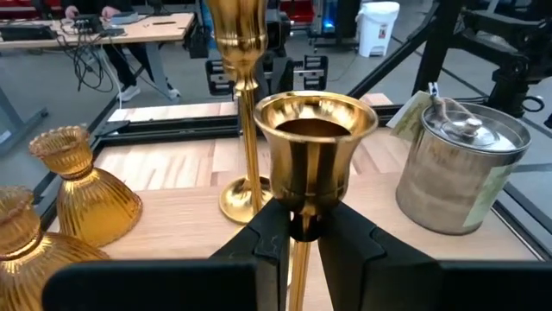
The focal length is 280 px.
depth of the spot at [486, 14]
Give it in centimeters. 74.9 cm
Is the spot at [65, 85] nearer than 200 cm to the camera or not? no
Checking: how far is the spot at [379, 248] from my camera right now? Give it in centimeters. 6.3 cm
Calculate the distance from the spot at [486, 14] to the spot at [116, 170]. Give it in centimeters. 99.8 cm
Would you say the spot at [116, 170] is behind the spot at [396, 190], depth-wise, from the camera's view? yes
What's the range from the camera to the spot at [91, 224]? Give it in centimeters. 23.4 cm
